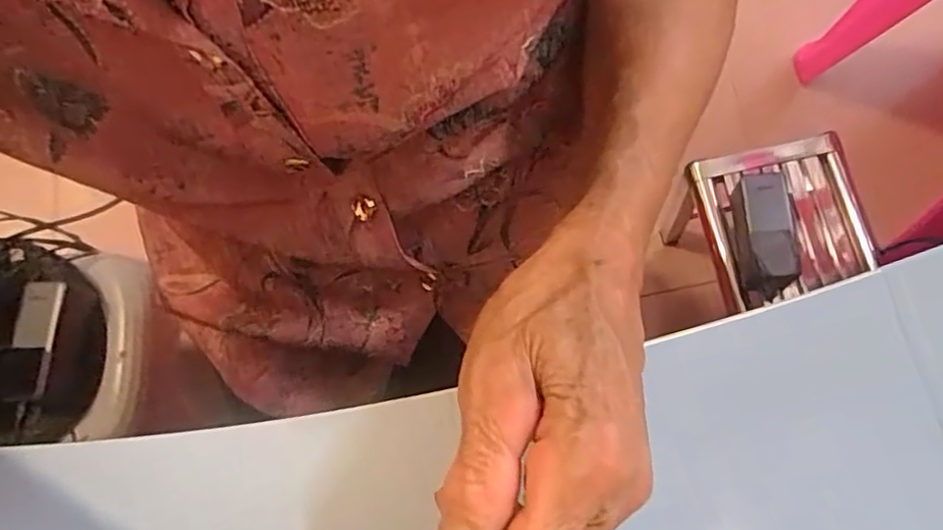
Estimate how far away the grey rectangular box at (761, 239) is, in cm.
72.8
